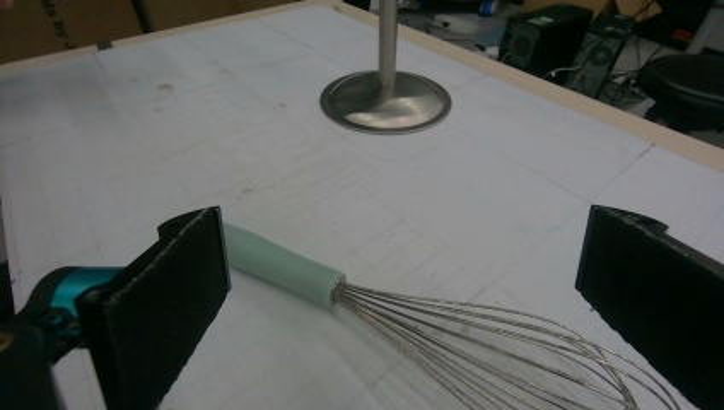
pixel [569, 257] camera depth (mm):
257
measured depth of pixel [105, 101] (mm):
422
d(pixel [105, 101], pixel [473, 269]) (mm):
438
